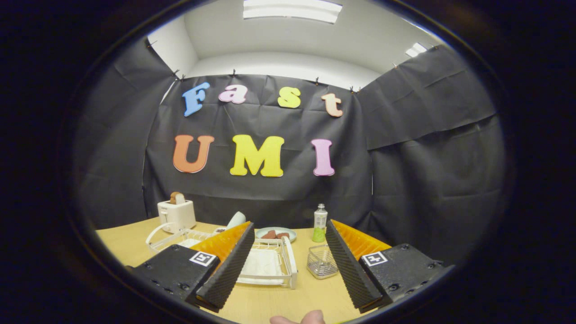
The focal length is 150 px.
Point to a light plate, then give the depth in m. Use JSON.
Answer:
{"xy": [290, 232], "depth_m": 0.673}

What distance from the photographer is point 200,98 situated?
89.0 cm

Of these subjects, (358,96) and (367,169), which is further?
(358,96)

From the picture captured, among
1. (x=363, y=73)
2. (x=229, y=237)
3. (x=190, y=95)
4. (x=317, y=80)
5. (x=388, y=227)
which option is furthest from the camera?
(x=363, y=73)

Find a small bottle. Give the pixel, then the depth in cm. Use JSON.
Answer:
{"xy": [320, 222], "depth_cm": 58.4}

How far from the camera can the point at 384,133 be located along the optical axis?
0.94 m

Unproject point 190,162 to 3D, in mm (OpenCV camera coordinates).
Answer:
(-689, -19, 804)

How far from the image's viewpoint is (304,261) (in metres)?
0.40

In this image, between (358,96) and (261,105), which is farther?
(358,96)

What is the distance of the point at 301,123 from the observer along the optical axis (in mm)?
1077

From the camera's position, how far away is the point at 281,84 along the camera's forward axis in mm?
1106

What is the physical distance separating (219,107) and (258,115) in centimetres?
32.5

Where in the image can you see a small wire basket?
(322, 261)

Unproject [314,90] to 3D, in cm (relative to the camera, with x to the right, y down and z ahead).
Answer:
(21.4, -80.3, 118.5)

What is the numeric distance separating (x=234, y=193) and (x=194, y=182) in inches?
11.47

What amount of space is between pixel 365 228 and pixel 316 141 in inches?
34.87

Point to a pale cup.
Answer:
(236, 219)

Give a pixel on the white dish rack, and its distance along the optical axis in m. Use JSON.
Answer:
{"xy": [270, 263], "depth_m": 0.352}

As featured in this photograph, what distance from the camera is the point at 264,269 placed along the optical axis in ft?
1.01

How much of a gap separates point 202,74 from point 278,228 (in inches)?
75.46

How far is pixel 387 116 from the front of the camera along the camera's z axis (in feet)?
2.99

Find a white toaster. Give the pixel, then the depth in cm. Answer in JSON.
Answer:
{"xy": [176, 215], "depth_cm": 43.1}

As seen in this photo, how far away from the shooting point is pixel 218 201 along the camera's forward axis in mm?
812
